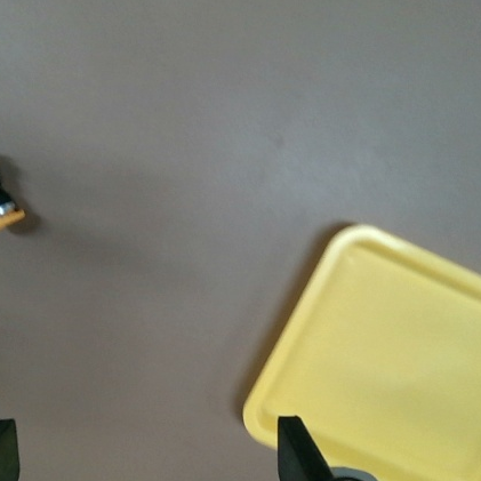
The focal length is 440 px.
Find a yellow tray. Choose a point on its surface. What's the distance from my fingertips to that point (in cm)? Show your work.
Where the fingertips would meet: at (148, 425), depth ~ 16.4 cm
Yellow tray: at (405, 359), depth ~ 49.2 cm
Forward = object depth - fingertip depth = 49.2 - 16.4 = 32.8 cm
Right of the fingertips ~ 26.6 cm
Down from the fingertips ~ 4.6 cm
Straight-line distance = sqrt(forward**2 + right**2 + down**2) = sqrt(32.8**2 + 26.6**2 + 4.6**2) = 42.5 cm
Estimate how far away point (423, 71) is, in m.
0.428
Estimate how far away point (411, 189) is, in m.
0.452
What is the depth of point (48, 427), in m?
0.527
